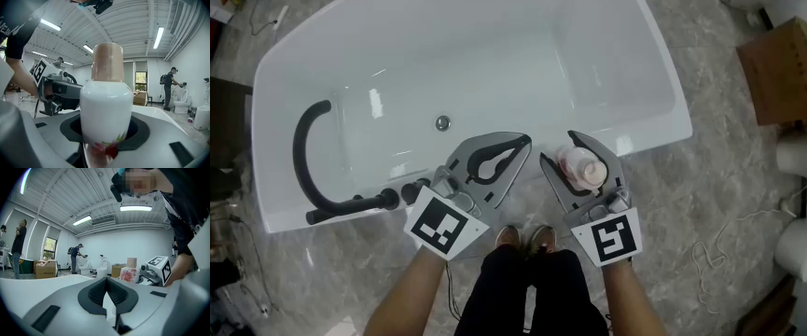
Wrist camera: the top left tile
Prompt: Tell me if the spot at (108, 77) is nearer to the camera than 0.1 meters.
Options: No | Yes
Response: Yes

Prompt: Camera distance of the spot at (78, 57)?
Options: 4.17 meters | 8.27 meters | 11.64 meters | 5.87 meters
Response: 4.17 meters

Prompt: I need the actual distance from the spot at (108, 77) to the spot at (130, 55), not the on-screen one.
Options: 2.68 meters | 4.15 meters | 6.45 meters | 10.01 meters
Response: 4.15 meters

Prompt: Which one's further back, the spot at (143, 73) or the spot at (134, 98)?
Options: the spot at (143, 73) | the spot at (134, 98)
Response: the spot at (143, 73)

